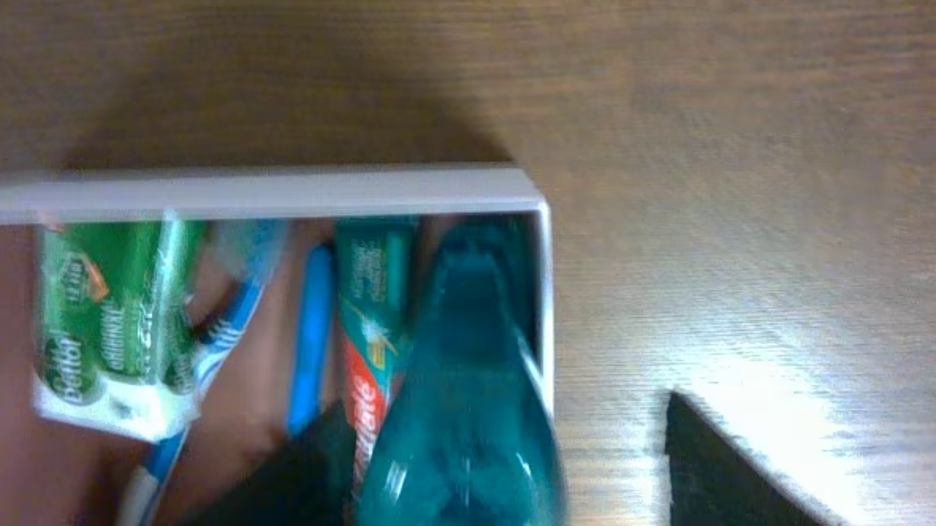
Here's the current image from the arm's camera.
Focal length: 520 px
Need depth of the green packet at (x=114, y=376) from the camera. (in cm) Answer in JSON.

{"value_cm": 18.3}

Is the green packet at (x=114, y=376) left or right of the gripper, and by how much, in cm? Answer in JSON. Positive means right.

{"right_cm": -13.3}

